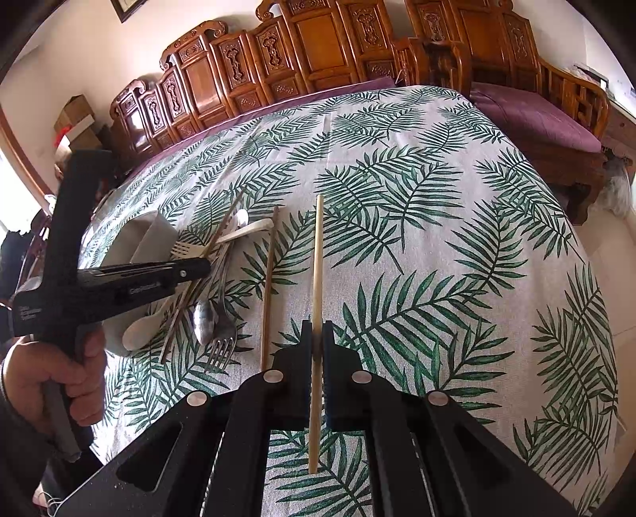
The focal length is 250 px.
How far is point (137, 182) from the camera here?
65.8 cm

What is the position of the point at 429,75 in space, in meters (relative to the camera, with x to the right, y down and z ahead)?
(0.302, -0.517, 0.453)

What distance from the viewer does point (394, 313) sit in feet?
0.576

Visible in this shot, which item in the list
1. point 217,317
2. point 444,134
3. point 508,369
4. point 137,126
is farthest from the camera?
point 137,126

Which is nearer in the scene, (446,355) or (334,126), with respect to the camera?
(446,355)

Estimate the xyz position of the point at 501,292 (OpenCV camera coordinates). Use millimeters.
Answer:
(148, 19, 154)

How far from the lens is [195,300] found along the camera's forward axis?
0.242 metres

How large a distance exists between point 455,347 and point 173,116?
1.764m

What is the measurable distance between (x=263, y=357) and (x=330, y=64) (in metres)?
1.245

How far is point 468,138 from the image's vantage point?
0.277m

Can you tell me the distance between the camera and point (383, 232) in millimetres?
222

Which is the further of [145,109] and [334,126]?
[145,109]

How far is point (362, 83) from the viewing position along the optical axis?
2.893 feet

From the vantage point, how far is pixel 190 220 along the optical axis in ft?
1.125

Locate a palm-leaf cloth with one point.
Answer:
[437, 239]

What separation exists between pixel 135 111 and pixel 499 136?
2.037 meters

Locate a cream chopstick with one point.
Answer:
[317,271]

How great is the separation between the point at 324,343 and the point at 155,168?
86.6 cm

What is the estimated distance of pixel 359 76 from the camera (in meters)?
0.883

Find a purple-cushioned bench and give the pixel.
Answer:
[537,119]
